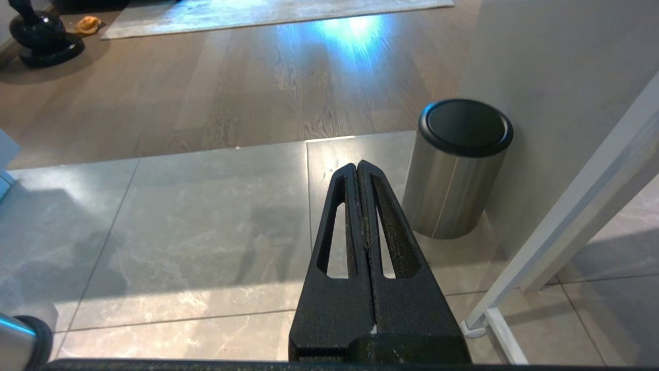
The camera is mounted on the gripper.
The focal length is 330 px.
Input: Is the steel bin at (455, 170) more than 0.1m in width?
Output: yes
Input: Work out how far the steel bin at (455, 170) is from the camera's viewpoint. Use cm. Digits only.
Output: 70.3
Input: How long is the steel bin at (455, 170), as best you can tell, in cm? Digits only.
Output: 35.3
